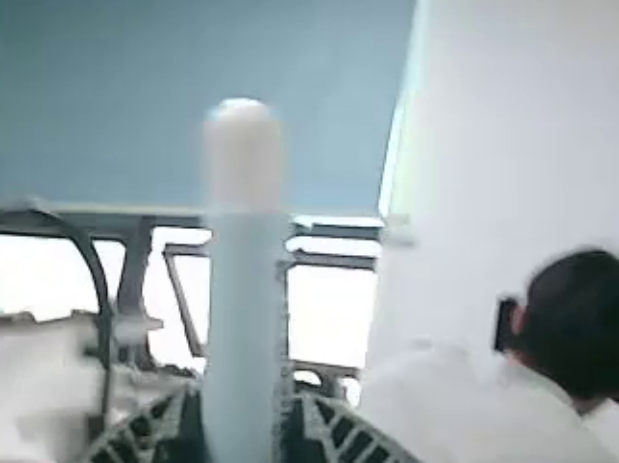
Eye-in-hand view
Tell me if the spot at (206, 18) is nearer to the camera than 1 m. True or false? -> False.
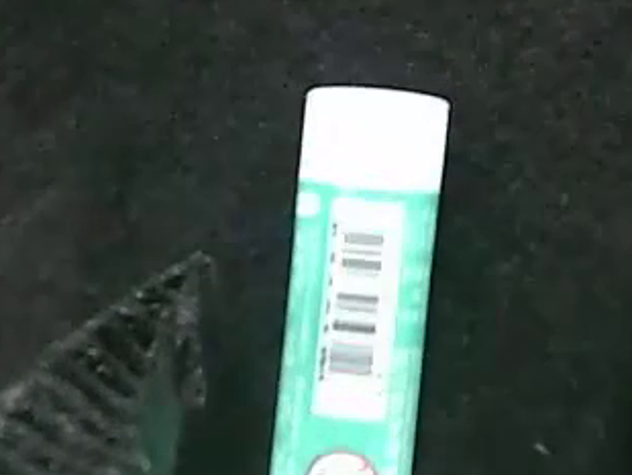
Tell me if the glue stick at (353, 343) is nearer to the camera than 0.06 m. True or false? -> False.
